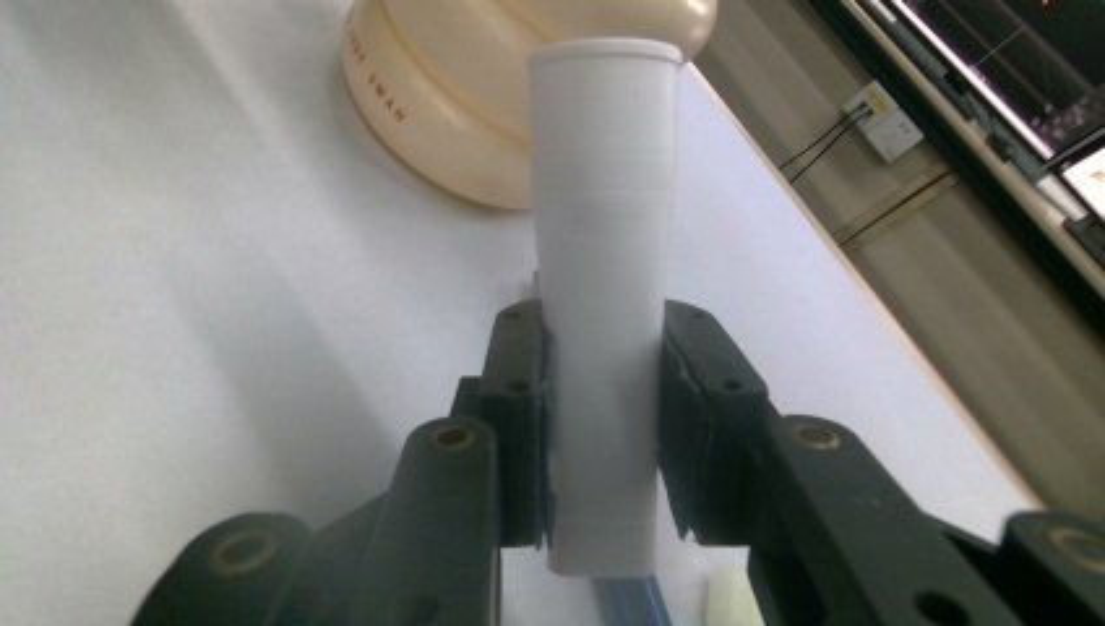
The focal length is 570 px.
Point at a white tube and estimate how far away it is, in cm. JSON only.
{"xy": [603, 82], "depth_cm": 8.1}
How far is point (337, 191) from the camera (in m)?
0.170
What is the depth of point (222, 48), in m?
0.175
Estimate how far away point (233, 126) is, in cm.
16.1
